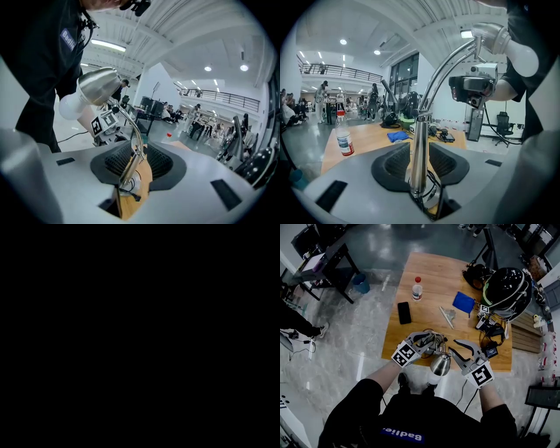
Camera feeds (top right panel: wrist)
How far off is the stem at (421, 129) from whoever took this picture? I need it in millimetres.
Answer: 107 millimetres or so.
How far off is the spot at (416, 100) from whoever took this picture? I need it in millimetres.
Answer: 650 millimetres or so.
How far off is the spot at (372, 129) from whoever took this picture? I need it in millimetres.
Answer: 575 millimetres or so.
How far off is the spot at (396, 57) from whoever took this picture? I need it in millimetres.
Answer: 4013 millimetres or so.
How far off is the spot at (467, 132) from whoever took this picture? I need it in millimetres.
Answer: 2220 millimetres or so.
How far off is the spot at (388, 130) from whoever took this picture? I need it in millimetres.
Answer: 597 millimetres or so.
